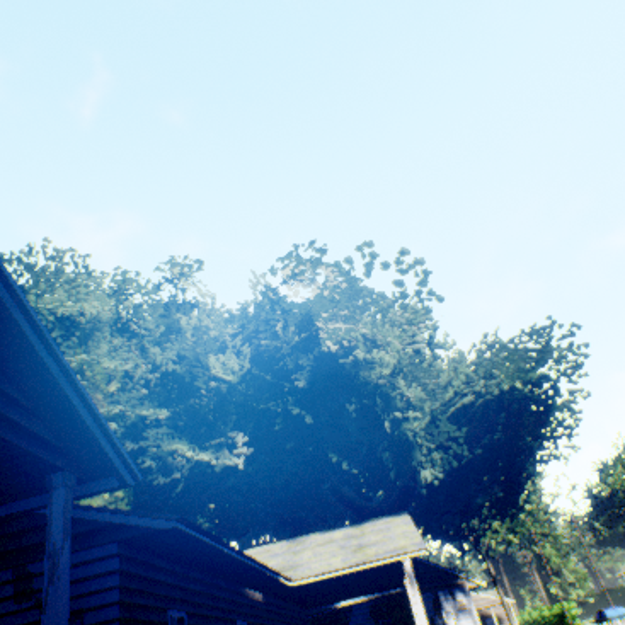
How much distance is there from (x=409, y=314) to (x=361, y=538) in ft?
38.5

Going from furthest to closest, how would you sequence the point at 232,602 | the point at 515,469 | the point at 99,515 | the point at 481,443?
the point at 515,469 > the point at 481,443 > the point at 232,602 > the point at 99,515

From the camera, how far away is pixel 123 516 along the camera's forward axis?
8.93 m

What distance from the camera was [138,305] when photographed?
4913cm

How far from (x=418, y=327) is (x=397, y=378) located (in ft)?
15.2

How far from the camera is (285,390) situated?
27318 millimetres

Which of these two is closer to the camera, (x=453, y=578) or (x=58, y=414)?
(x=58, y=414)

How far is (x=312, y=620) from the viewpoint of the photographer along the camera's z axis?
3089cm

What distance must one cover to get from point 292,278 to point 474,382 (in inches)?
412

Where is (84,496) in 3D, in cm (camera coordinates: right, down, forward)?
(-284, 229, 672)

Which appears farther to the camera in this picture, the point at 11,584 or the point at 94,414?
the point at 11,584

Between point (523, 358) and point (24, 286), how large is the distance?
2433 cm

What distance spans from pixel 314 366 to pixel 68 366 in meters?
22.7

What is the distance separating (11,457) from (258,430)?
21194 millimetres

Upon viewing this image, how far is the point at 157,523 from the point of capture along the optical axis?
879cm

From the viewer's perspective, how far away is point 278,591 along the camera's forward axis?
18898mm

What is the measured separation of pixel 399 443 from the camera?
23865 mm

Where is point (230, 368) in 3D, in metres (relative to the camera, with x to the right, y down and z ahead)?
(-3.83, 2.64, 25.39)

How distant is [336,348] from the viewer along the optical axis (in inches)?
983

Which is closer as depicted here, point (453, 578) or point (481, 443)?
point (481, 443)

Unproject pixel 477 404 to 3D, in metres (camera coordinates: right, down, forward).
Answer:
(7.82, 4.39, 26.23)

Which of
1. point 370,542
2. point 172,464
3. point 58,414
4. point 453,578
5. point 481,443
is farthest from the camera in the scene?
point 453,578

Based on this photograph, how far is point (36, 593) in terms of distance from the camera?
29.6 ft
